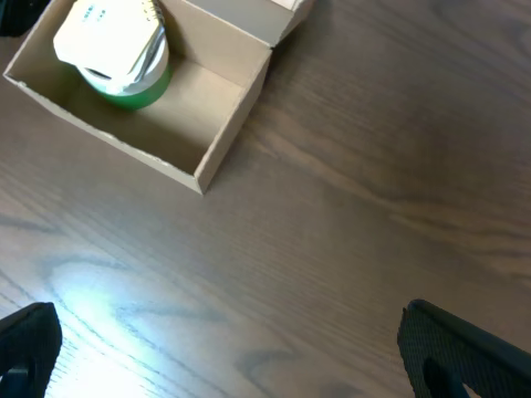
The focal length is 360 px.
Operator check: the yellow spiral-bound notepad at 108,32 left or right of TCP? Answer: left
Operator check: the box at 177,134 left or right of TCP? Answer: left
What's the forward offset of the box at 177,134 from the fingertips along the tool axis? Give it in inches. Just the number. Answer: 12.6
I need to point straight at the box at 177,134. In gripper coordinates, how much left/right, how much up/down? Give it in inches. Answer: left 2.2 / down 1.2
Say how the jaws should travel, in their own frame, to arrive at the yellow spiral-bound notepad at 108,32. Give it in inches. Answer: left 4.1 / up 2.9 / forward 10.5
